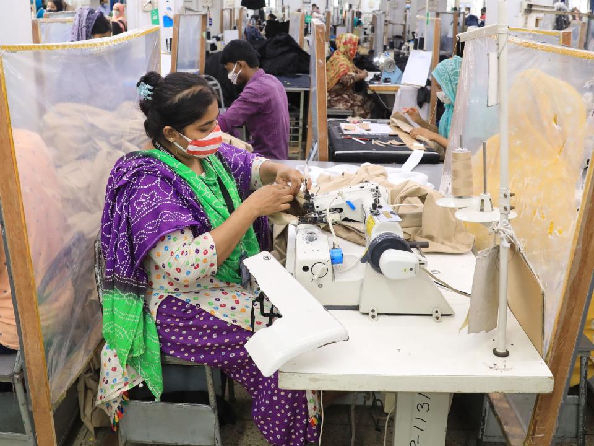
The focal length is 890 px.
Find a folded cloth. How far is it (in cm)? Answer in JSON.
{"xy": [405, 207], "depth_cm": 246.4}
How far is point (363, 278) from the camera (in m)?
2.00
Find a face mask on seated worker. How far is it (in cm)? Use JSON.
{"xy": [202, 144], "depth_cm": 230.1}
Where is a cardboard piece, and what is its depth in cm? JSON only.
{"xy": [516, 295], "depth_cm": 195.0}
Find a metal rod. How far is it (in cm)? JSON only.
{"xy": [484, 166], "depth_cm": 190.3}
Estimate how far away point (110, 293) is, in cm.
223.2
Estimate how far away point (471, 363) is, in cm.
183.8
